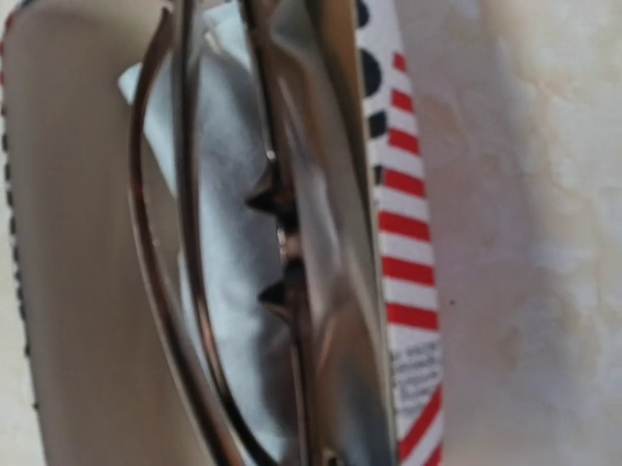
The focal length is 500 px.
### Say whether pixel [131, 315] is located less than 20 centimetres from the camera that shot this. Write 1 for yes and 0 for no.
1

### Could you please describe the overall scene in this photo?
A pair of glasses rests in an open case together with a folded piece of material. The case has a patterned exterior and sits on a light, mottled surface. The view is close up and somewhat blurry.

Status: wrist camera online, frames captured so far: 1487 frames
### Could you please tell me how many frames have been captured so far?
1487 frames

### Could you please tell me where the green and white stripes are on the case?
The stripes are actually red and white, and they run along the right-hand side of the case.

### Find the distance between the pale blue cloth at pixel [225, 244] and the camera. Don't use digits.
Thirteen centimetres

### please estimate depth for pixel [557, 77]
Don't use digits.
Thirteen centimetres

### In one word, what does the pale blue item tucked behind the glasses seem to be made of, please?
Fabric

